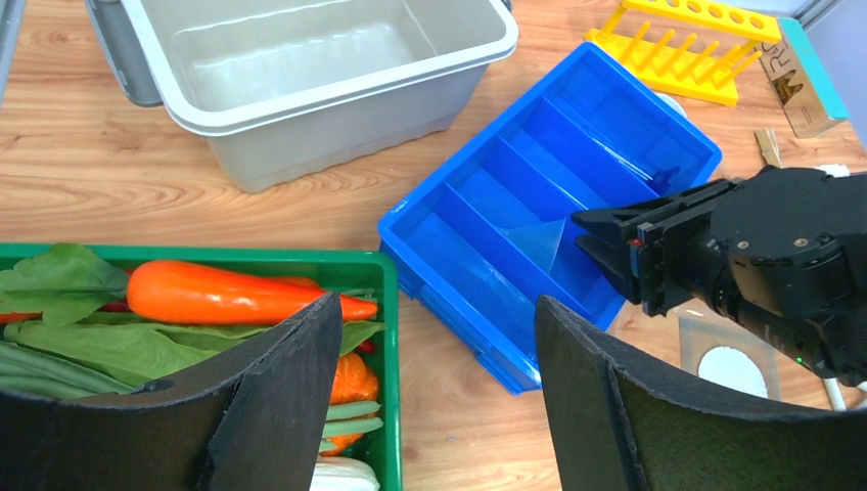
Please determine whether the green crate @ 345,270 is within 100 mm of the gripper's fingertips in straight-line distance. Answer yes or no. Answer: no
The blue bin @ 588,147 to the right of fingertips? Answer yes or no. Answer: yes
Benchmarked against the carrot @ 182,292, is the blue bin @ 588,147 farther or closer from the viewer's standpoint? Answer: farther
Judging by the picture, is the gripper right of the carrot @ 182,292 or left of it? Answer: right
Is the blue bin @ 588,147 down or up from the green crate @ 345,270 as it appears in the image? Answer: up
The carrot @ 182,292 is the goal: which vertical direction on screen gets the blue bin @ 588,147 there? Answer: down
